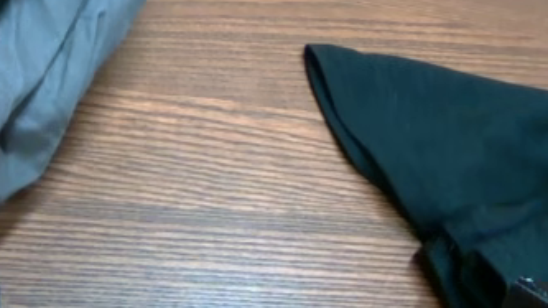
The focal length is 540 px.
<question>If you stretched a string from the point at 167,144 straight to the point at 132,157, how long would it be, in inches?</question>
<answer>~0.8 inches.</answer>
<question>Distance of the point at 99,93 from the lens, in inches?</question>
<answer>~11.1 inches.</answer>
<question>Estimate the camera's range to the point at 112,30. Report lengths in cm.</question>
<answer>~20.7 centimeters.</answer>
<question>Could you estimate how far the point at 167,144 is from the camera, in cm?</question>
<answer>~27.6 centimeters.</answer>
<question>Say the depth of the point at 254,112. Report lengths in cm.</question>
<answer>~30.8 centimeters.</answer>
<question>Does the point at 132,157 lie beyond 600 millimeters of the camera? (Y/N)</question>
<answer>N.</answer>
